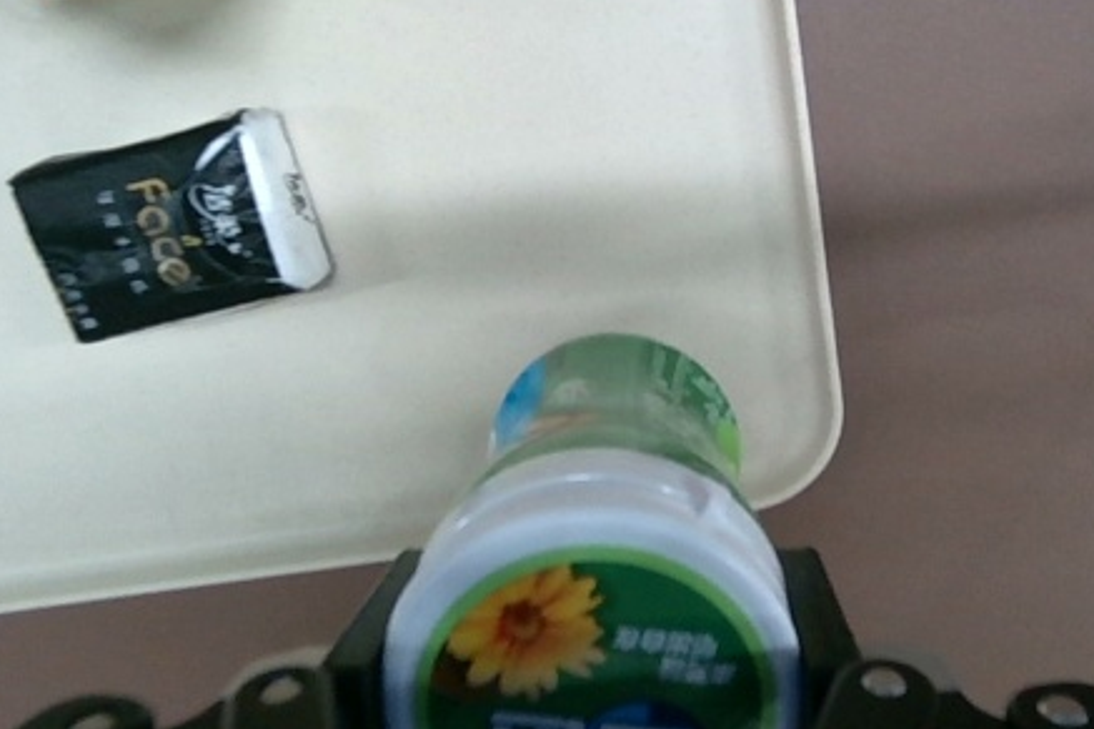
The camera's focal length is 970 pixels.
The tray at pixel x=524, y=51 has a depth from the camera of 28.9 cm.
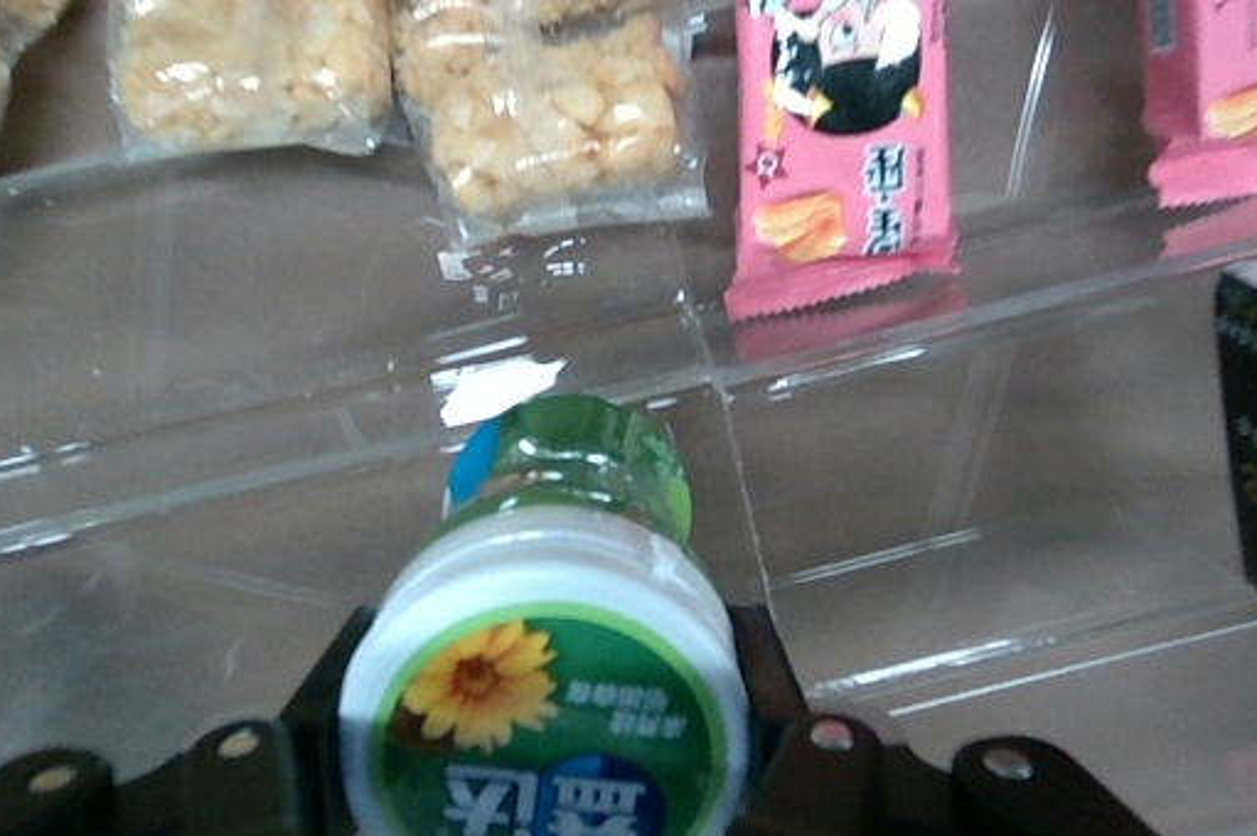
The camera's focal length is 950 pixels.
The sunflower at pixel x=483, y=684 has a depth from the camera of 11.7 cm.
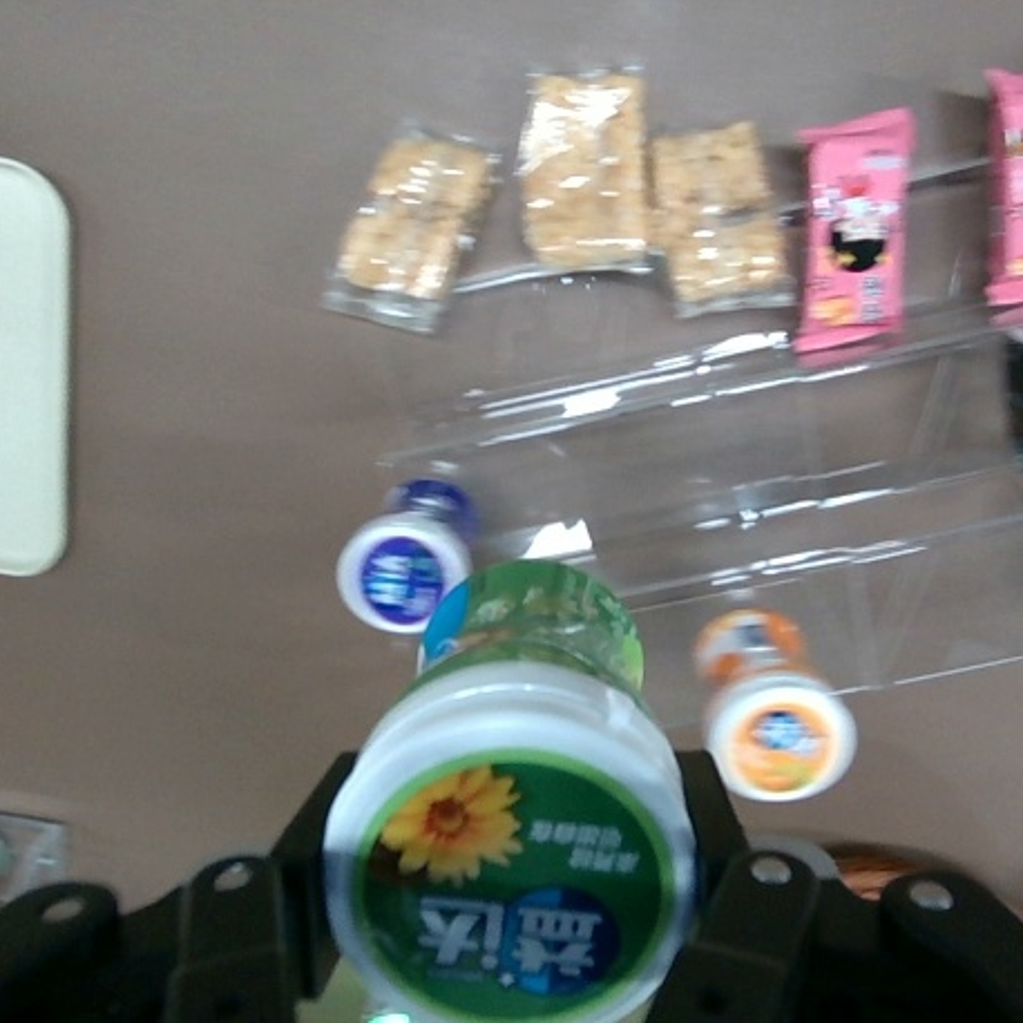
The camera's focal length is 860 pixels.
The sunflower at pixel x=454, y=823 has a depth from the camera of 11.7 cm.
